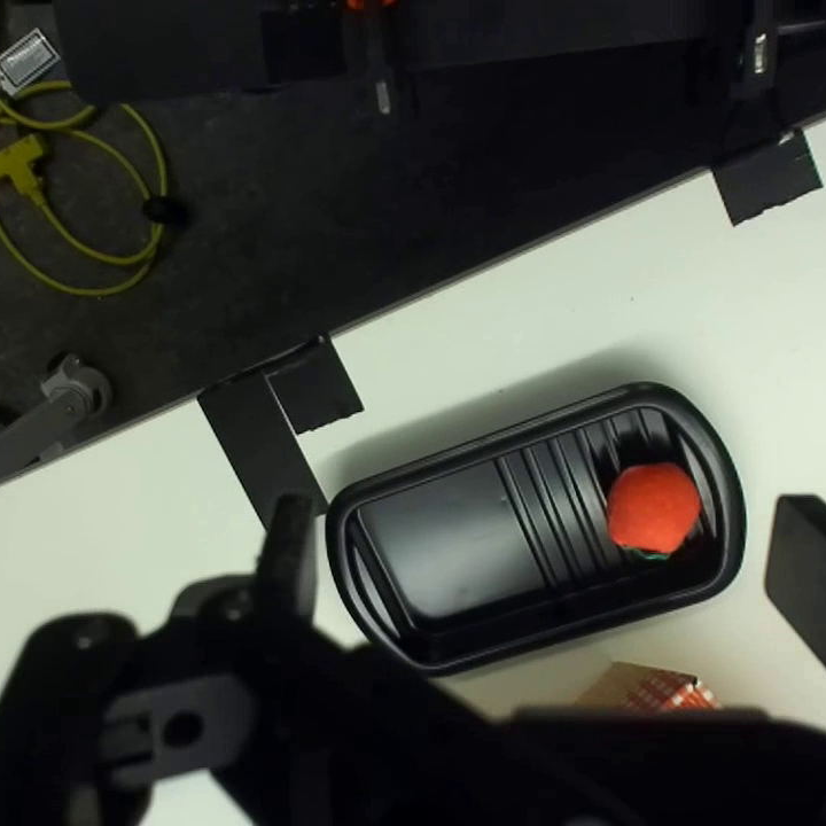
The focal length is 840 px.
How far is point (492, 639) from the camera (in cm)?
56.7
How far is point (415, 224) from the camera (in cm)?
132.5
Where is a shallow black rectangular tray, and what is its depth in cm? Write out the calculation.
Location: (482, 571)
Edges: (347, 607), (733, 467)
Apparent span = sqrt((733 - 347)^2 + (607 - 467)^2) = 411 px
Physical span ≈ 26.3 cm
Distance = focal length * physical span / apparent span = 840 * 26.3 / 411 = 53.8 cm
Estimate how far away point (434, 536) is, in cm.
57.1
